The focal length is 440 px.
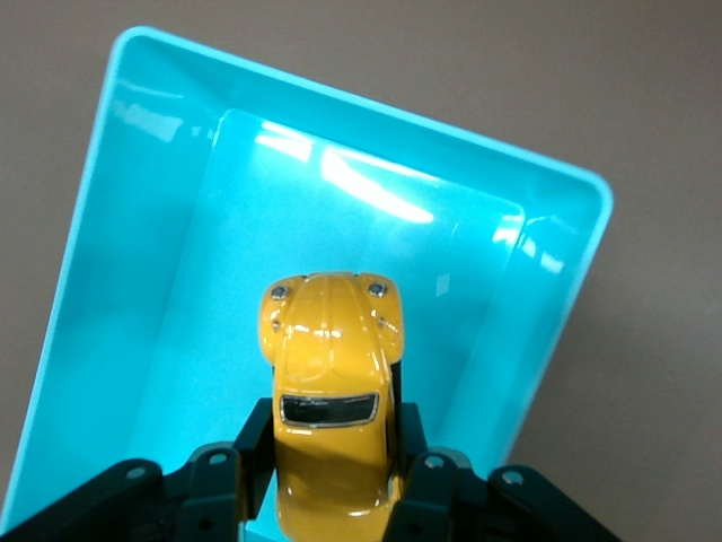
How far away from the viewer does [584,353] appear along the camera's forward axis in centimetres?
29.8

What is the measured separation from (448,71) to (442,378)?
0.207 metres

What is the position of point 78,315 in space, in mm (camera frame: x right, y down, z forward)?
(-159, 22, 240)

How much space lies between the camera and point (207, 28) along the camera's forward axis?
298 millimetres

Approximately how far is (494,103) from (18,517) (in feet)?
1.246

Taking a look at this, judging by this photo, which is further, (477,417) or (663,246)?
(663,246)

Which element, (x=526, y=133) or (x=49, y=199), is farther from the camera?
(x=49, y=199)

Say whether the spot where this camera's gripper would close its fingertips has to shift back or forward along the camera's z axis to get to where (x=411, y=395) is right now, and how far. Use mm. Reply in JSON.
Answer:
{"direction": "forward", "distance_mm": 146}

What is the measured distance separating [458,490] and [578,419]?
0.235m

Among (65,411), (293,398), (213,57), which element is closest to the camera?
(293,398)

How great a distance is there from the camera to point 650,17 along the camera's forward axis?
269 millimetres

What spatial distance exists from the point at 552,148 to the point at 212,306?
0.259 meters

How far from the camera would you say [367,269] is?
1.001 ft

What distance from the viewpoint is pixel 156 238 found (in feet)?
0.933

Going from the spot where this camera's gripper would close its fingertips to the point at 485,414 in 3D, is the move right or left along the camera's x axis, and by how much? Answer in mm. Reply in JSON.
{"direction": "right", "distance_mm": 79}

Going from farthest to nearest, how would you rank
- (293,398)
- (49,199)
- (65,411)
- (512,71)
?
1. (49,199)
2. (512,71)
3. (65,411)
4. (293,398)

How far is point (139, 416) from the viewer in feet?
1.105

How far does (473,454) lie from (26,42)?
41.0 centimetres

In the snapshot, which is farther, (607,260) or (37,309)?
(37,309)

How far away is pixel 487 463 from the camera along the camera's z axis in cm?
22.6

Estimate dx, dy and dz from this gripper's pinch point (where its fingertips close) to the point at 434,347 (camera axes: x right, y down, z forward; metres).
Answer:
(0.059, -0.013, 0.141)

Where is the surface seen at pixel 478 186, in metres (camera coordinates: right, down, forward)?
(0.074, -0.057, 0.281)

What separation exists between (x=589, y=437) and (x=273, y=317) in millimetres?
269

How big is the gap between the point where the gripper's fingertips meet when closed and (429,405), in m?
0.159

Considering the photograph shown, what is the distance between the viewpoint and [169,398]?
1.092ft

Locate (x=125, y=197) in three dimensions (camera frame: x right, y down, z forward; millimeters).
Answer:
(-135, -45, 246)

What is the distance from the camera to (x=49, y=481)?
0.263m
